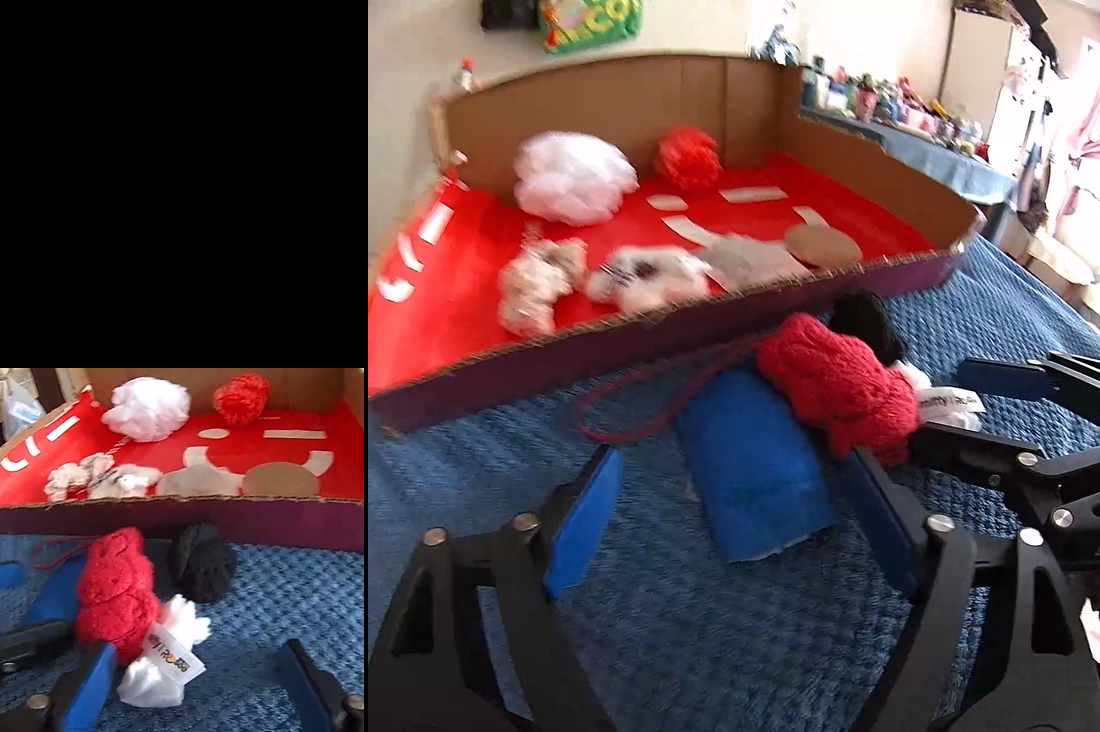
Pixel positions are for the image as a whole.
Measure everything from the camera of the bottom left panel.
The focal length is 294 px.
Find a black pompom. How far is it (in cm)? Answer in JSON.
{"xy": [203, 567], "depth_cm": 13.6}
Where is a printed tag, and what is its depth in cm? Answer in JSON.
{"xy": [170, 662], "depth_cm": 10.5}
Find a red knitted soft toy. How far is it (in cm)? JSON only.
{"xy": [117, 593], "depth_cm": 12.3}
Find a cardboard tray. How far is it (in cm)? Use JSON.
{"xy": [195, 515], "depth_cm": 15.0}
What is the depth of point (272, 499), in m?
0.126
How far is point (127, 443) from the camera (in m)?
0.325
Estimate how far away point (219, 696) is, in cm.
11.2
